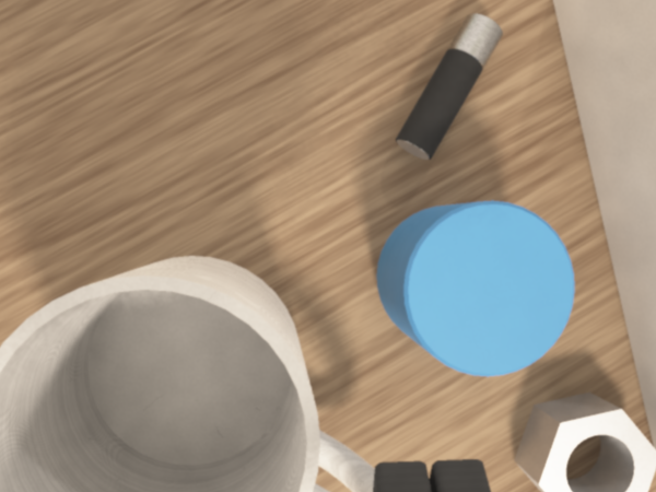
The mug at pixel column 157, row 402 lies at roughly 7.9 inches from the camera.
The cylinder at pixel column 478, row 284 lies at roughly 6.6 inches from the camera.
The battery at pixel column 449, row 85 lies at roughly 7.7 inches from the camera.
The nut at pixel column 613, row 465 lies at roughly 8.3 inches from the camera.
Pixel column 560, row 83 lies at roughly 8.4 inches from the camera.
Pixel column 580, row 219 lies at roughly 8.5 inches from the camera.
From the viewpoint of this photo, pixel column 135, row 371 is 7.8 inches away.
